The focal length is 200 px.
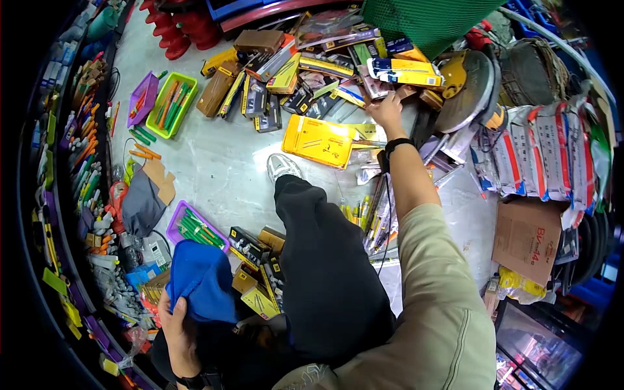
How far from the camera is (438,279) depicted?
0.210 m

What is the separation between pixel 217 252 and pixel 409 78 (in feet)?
2.290

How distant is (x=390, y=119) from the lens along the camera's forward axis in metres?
0.491

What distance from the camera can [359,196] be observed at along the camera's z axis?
0.760 m

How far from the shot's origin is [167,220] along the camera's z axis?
2.305 ft

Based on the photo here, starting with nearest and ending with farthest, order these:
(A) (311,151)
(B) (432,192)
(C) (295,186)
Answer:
(B) (432,192)
(C) (295,186)
(A) (311,151)

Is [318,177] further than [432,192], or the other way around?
[318,177]

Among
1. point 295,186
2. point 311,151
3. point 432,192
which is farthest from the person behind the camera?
point 311,151

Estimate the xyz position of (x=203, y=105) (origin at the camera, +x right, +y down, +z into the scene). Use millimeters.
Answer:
(-458, -335, 619)

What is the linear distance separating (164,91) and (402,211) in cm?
105.2

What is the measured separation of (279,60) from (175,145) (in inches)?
22.15

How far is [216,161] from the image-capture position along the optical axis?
28.04 inches

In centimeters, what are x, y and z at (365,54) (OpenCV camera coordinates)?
(14.8, -47.4, 55.9)

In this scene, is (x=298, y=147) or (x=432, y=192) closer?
(x=432, y=192)

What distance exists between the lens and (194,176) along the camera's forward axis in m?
0.703

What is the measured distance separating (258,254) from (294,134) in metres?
0.431

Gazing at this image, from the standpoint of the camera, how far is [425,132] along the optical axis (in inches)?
27.09

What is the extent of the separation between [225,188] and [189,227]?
237 millimetres

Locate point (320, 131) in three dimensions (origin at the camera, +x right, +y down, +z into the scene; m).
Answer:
(-0.007, -0.208, 0.666)

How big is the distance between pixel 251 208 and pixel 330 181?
319mm

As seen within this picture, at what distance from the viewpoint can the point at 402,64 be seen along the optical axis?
534mm

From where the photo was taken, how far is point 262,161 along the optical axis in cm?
73.7

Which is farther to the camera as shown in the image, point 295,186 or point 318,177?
point 318,177
